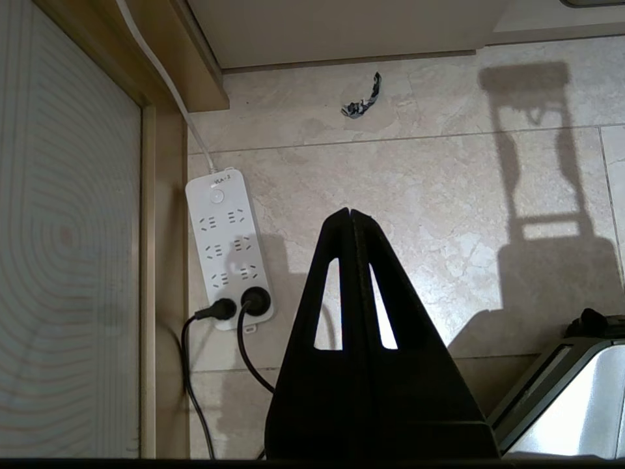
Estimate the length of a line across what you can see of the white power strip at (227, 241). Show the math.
Real span ~ 18.0 cm
Opposite edges: (212, 174), (240, 298)
Apparent span = sqrt((240 - 212)**2 + (298 - 174)**2) = 127 px
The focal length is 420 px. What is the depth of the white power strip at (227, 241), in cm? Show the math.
Distance from the camera = focal length * real span / apparent span = 420 * 18.0 / 127 = 59.5 cm
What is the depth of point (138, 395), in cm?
47.9
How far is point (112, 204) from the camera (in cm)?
45.4
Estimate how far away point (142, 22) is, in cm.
44.9
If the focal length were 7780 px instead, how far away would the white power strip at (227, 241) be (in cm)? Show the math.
Distance from the camera = focal length * real span / apparent span = 7780 * 18.0 / 127 = 1102.7 cm
